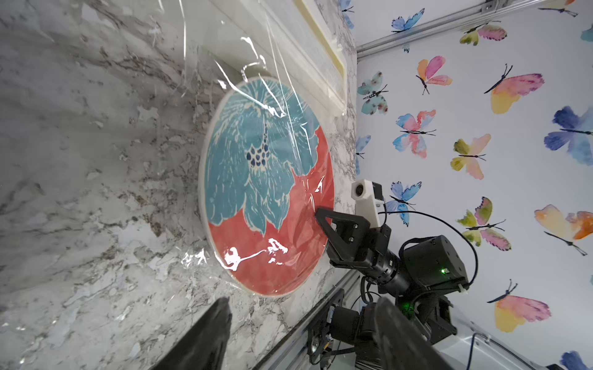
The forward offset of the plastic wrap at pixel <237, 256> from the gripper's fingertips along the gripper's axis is 7.1 cm.
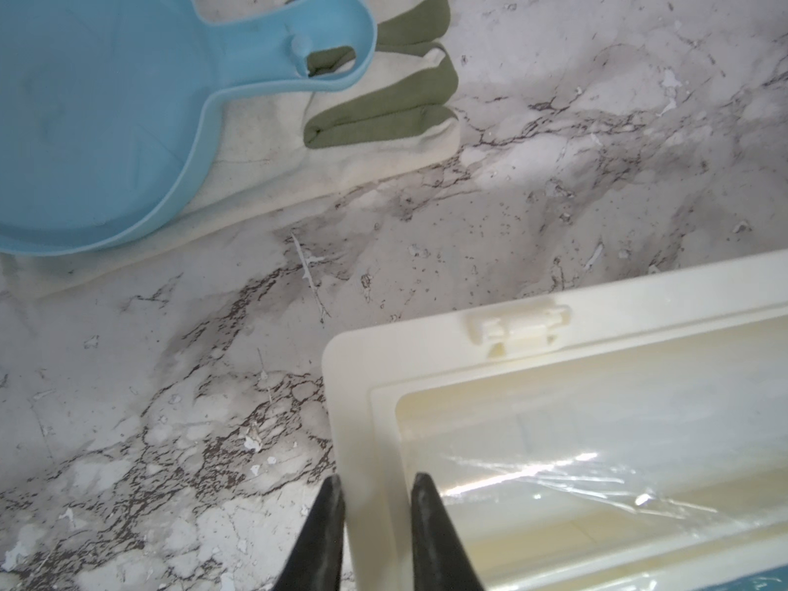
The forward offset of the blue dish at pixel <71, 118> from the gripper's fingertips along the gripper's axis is 12.1 cm.
